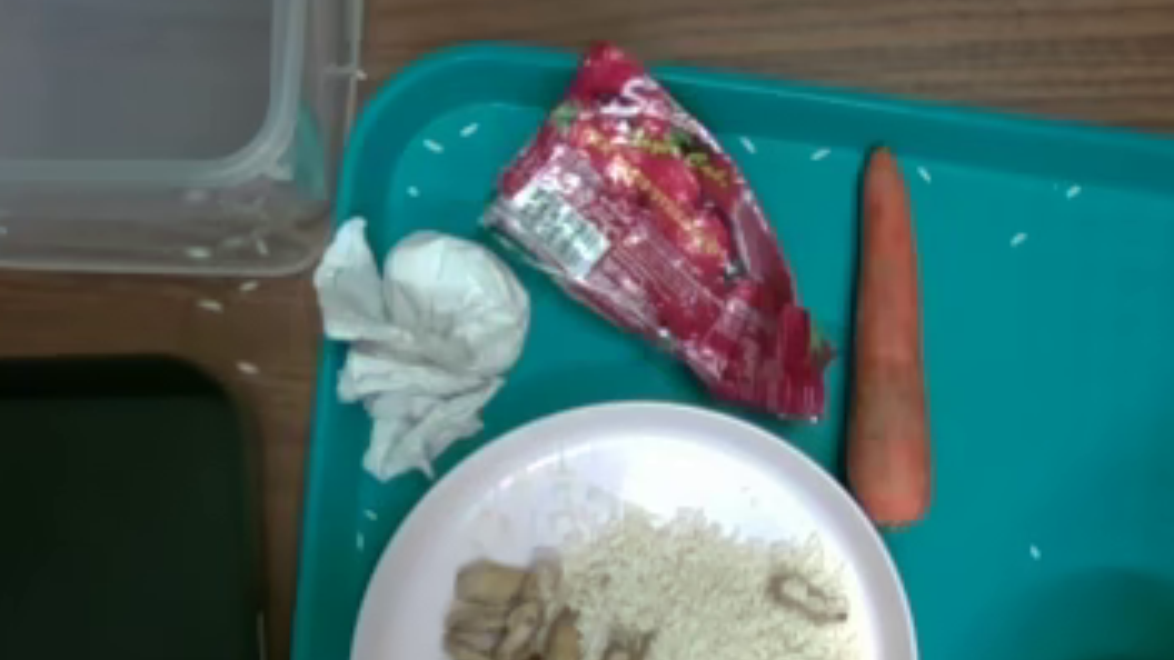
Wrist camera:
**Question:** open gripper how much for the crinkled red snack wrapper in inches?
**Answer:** 2.4 inches

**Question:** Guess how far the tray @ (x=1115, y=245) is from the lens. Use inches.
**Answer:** 15.3 inches

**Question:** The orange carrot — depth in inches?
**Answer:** 14.1 inches

